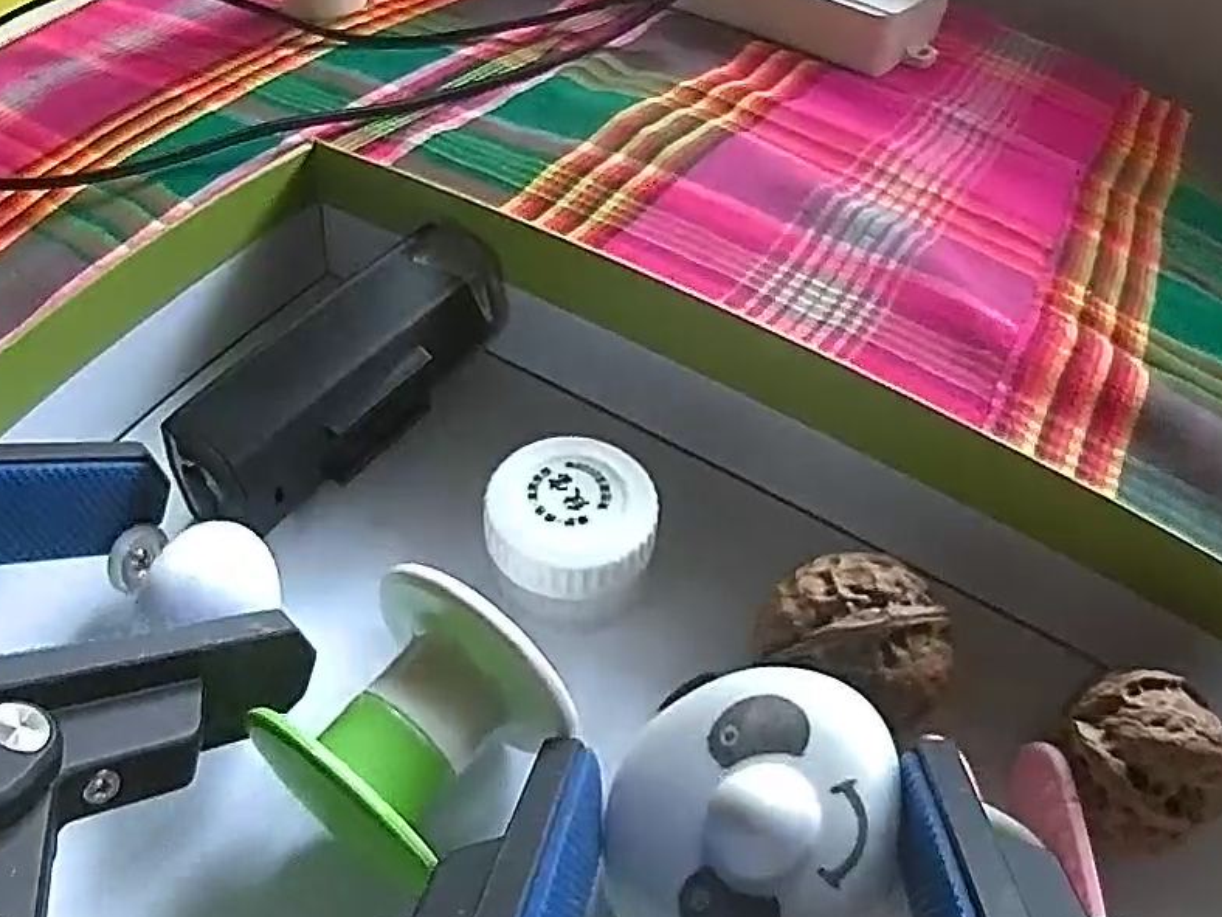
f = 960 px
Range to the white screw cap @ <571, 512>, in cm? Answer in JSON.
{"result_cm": 14.0}

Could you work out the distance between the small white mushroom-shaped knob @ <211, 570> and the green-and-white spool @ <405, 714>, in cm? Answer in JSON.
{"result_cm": 3.7}

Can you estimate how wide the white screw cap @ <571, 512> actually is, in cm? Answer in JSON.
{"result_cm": 2.6}

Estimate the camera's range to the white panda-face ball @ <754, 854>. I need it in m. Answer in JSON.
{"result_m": 0.101}

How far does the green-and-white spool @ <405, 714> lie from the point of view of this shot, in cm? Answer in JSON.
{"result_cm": 11.2}

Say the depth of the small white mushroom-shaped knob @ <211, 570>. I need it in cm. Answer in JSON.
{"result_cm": 11.9}

